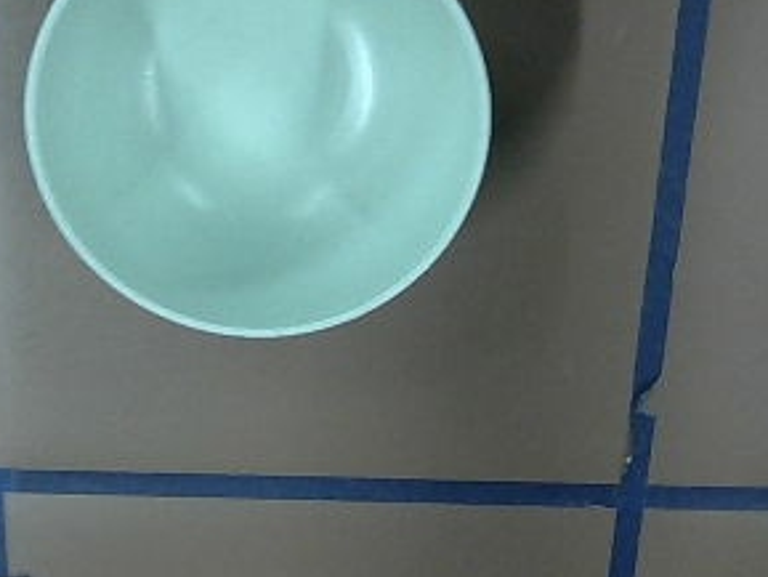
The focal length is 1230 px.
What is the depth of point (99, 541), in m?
0.433
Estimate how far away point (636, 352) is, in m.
0.405
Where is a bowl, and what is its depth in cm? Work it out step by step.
Pixel: (259, 91)
Endpoints: (25, 114), (490, 114)
Apparent size = 490 - 25 = 465 px
True size: about 13.1 cm
Depth = focal length * true size / apparent size = 1230 * 13.1 / 465 = 34.7 cm
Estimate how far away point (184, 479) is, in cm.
42.5
